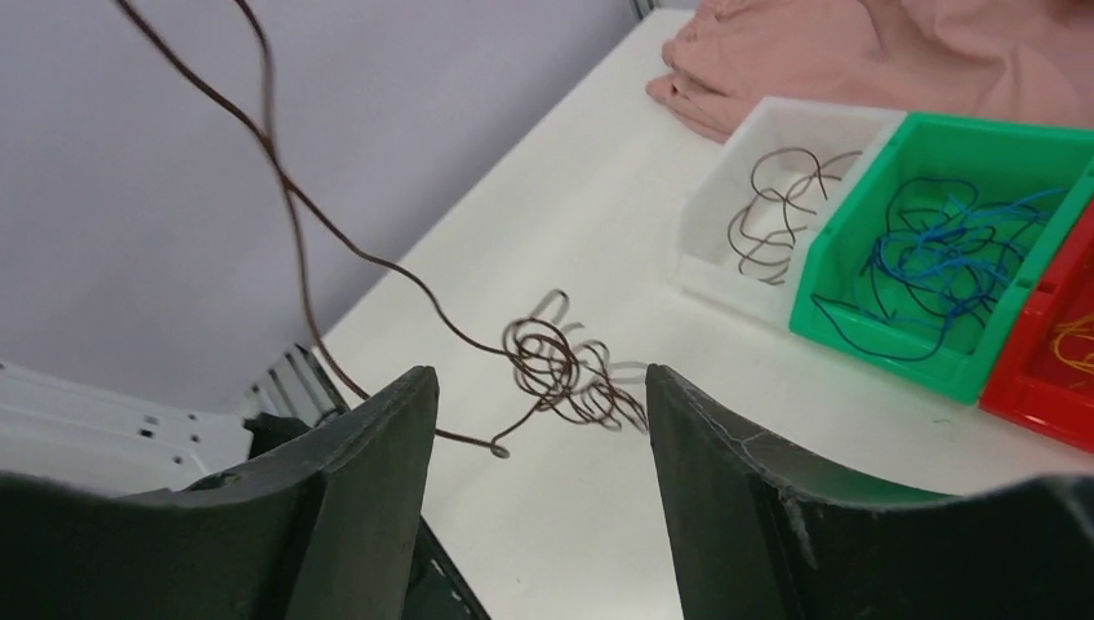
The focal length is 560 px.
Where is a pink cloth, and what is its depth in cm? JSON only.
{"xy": [990, 58], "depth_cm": 46.3}
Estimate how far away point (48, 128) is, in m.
0.521
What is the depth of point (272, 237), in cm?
68.2
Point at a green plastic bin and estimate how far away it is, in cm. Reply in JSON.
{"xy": [1019, 160], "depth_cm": 37.3}
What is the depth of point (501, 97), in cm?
79.4
